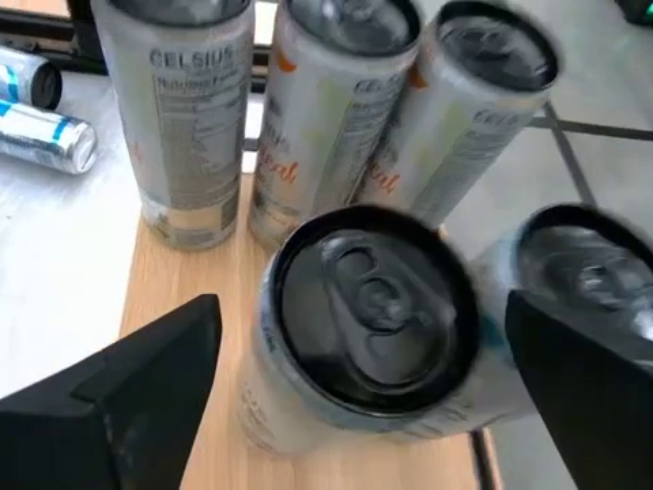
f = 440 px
Input: Tell me the distance from the viewpoint to the dark-topped can located at (366,305). I need it in centimetres.
Output: 10.7
Input: How far from the camera would you say point (56,381) is in centimetres?
Output: 6.2
Input: Which is closest to the camera between point (652,353) and point (65,334)?
Output: point (652,353)
